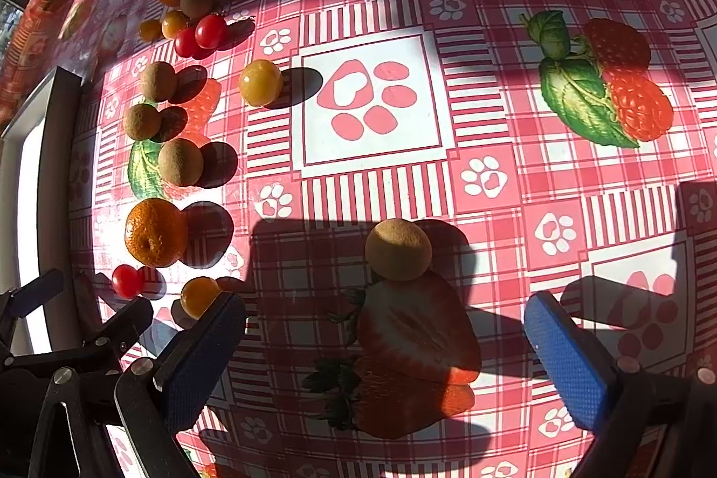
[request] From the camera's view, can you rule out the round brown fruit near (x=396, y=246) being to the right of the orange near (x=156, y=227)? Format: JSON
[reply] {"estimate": "no"}
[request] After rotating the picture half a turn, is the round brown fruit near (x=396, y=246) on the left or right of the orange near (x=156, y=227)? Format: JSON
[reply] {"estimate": "left"}
